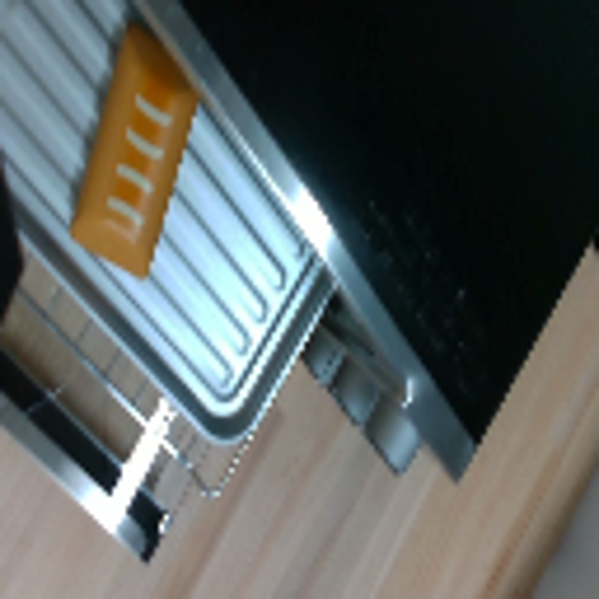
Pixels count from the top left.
### How long would a straight line from the pan at [245, 292] to the bread at [133, 161] be? Say it as you would aloud.
one hundred three millimetres

### How long would a straight line from the surface at [7, 67] to the surface at [484, 203] be? Say it as you would aloud.
two hundred eighty-one millimetres

### How long would a straight line from the surface at [142, 292] to the surface at [376, 255] be? Say it as you would aloud.
one hundred sixty-two millimetres

### How long would a straight line from the surface at [226, 77] to the surface at [465, 409] be? Say it as you would aloud.
one hundred ninety-four millimetres

### How far is the pan at [245, 292] from me, looking through this camera? Say it as you would aloud.
four hundred three millimetres

### Depth of the surface at [465, 409] from the viewer? Say it as you would aloud.
three hundred thirty-eight millimetres

### At what distance from the camera does the bread at [133, 161] appear? Say it as you would aloud.
three hundred forty-three millimetres

### Which is at a greater distance from the camera, the surface at [484, 203] or the surface at [226, 77]?
the surface at [484, 203]

